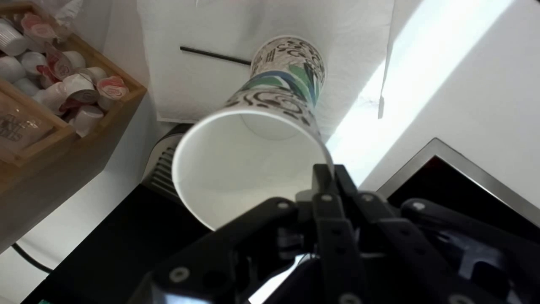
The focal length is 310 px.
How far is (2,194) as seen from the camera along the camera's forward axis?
0.812 feet

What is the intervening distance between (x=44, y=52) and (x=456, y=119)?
1.603 ft

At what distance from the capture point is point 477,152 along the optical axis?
363 mm

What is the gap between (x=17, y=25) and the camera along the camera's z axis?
1.174 feet

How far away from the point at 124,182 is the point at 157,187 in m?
0.105

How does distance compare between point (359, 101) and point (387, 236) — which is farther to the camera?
point (359, 101)

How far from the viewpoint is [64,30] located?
36.3cm

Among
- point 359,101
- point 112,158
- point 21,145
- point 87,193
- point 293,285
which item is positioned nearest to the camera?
point 293,285

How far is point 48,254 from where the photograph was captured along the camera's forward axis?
634mm

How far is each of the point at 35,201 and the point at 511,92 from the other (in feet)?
1.676

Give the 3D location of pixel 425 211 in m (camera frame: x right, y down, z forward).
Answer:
(0.057, 0.022, 0.116)

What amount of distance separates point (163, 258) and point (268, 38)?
0.912ft

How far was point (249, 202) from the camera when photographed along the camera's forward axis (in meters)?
0.211

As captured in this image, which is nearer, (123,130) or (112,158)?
(123,130)

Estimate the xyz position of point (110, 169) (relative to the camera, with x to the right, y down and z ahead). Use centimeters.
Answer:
(-25.5, 2.5, 48.9)

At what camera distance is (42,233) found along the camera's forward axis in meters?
0.605

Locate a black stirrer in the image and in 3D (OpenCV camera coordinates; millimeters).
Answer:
(210, 54), at (-73, -118, 367)

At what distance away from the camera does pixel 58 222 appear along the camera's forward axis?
578 millimetres
